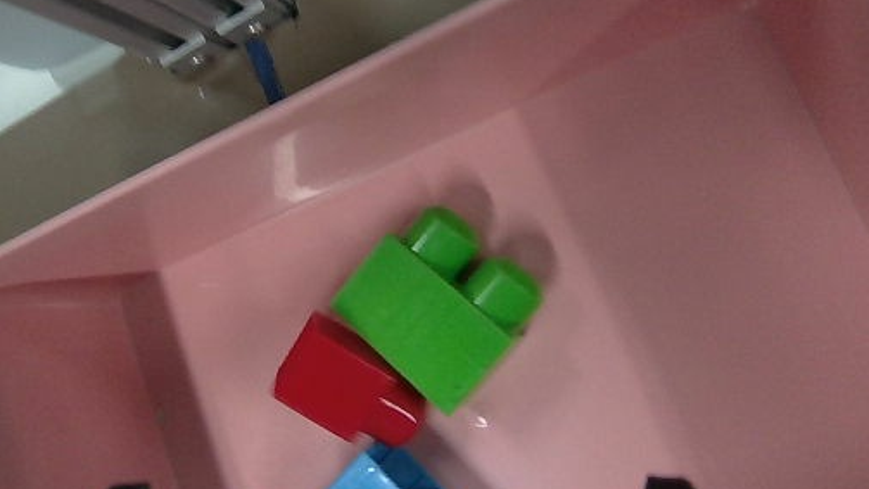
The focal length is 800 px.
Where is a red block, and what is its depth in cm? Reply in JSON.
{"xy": [336, 381], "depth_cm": 31.5}
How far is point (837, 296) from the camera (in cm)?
28.2
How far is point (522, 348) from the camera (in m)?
0.321
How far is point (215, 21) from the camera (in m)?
0.344
